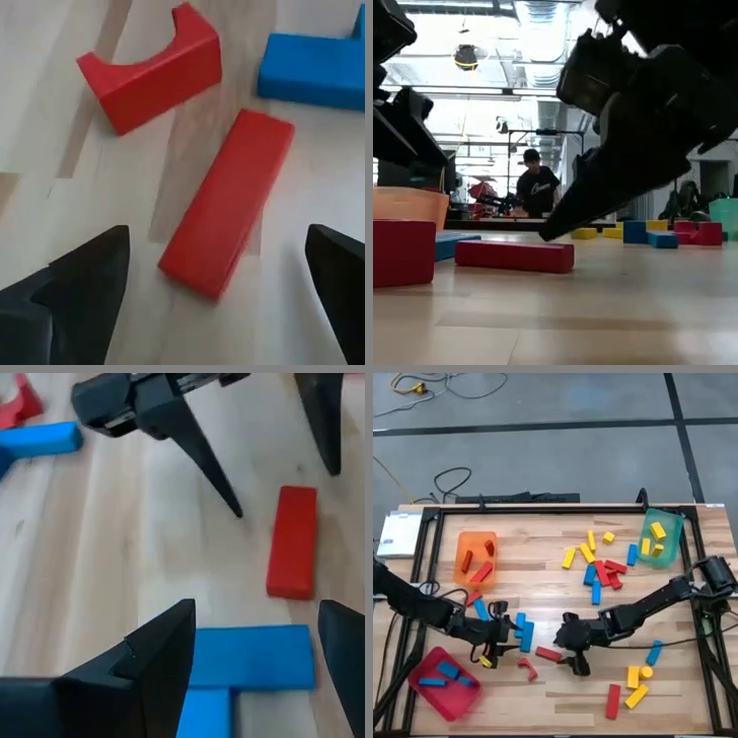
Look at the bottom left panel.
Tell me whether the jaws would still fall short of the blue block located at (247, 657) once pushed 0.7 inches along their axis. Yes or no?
yes
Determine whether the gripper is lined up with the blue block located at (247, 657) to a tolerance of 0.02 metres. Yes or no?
no
